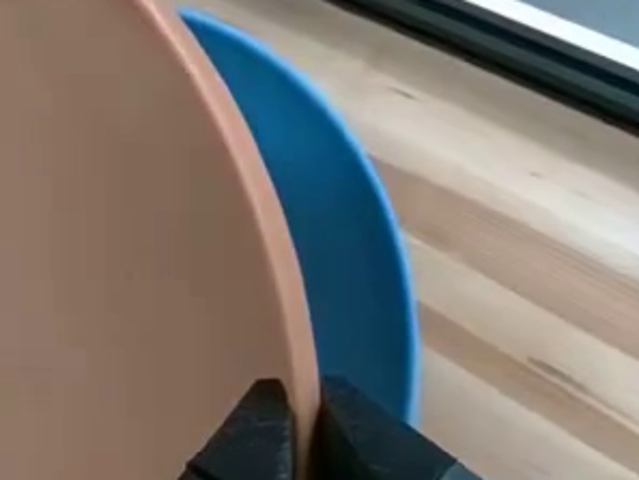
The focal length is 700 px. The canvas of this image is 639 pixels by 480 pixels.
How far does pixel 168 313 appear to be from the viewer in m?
0.124

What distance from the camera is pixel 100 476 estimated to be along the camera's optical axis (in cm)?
13.8

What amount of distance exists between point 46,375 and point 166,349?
3.6 cm

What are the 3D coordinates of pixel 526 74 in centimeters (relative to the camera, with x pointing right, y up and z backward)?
(10.2, 8.2, -36.8)

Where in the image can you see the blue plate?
[364, 311]

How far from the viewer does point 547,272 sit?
13.44 inches

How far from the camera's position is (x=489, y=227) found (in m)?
0.352

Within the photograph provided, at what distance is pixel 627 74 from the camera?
1.144ft

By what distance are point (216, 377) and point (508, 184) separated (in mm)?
268

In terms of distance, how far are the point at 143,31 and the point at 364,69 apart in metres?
0.290

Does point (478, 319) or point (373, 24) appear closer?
point (478, 319)

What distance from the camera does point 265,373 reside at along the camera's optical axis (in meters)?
0.111

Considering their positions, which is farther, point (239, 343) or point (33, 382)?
point (33, 382)

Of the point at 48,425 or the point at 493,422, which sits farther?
the point at 493,422

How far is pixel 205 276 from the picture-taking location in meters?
0.117

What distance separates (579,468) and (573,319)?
2.61 inches

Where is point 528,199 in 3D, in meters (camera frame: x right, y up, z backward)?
(0.100, 0.019, -0.355)

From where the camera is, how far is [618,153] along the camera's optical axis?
0.356 meters
